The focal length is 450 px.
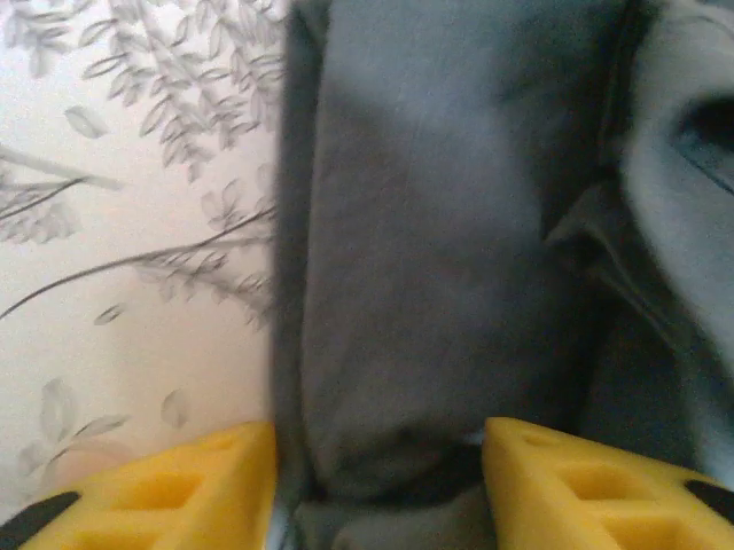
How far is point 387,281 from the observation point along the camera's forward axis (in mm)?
94

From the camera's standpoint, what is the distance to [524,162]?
9.9 centimetres

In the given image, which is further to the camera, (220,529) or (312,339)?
(312,339)

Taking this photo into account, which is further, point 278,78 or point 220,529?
point 278,78

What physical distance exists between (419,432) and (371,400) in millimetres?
13

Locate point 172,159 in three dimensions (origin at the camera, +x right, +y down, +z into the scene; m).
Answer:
(-0.037, -0.022, 0.082)

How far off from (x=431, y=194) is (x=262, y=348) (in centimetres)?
4.8

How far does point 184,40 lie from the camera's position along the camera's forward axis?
81 millimetres

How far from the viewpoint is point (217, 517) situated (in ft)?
0.21

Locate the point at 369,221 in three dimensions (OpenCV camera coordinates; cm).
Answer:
(0.0, -1.1, 9.3)

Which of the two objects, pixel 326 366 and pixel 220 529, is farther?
pixel 326 366

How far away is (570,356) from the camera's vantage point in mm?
105

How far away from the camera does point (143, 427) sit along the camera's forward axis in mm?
84

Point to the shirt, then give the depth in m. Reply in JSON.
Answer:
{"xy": [436, 264], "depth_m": 0.096}

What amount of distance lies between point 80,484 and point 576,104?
0.395 feet

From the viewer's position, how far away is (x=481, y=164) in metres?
0.10

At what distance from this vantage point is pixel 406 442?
96 mm

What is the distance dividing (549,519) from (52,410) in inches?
3.29
